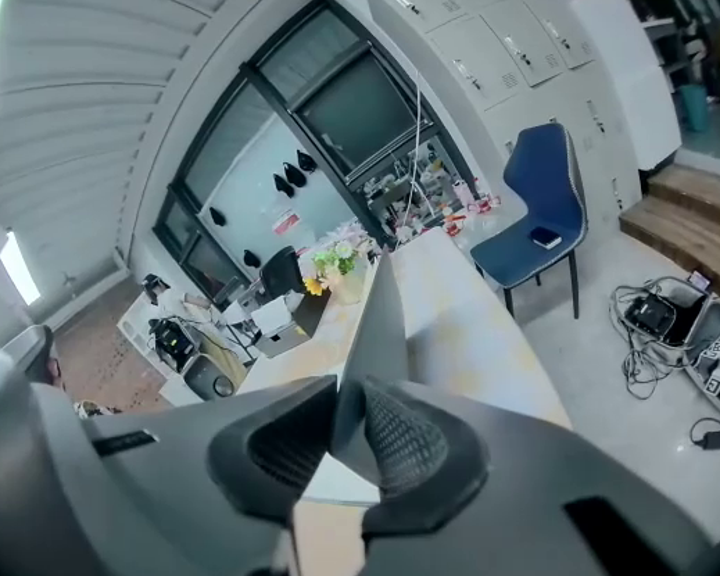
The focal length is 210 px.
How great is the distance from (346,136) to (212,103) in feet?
4.72

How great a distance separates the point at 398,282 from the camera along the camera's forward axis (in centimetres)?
49.3

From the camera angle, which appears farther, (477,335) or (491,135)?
(491,135)

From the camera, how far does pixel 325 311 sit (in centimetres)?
64.3

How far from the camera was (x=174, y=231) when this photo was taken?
97.64 inches

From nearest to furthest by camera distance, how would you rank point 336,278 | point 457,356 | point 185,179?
point 457,356
point 336,278
point 185,179

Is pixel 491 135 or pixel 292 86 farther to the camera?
pixel 292 86

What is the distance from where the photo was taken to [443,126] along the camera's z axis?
1.28 metres

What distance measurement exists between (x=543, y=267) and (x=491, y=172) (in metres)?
0.74

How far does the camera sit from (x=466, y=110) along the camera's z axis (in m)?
0.79

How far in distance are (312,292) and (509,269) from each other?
0.74m

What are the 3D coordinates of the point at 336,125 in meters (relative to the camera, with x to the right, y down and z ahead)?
(-0.202, -1.430, 1.553)

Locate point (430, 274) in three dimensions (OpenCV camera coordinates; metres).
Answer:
(0.148, -0.028, 0.428)

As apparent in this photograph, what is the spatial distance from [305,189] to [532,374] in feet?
6.81

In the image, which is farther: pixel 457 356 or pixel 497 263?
pixel 497 263

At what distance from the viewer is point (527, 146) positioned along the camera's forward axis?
2.067 ft

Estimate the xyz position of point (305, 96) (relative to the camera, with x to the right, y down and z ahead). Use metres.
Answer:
(-0.433, -1.550, 1.296)

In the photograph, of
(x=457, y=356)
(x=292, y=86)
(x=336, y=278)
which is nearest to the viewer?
(x=457, y=356)

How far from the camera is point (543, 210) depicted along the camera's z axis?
74.1 centimetres

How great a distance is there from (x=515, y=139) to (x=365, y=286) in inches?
40.09

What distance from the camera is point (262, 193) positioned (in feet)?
6.32

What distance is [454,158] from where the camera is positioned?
1.52m

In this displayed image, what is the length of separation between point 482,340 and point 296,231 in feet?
4.75
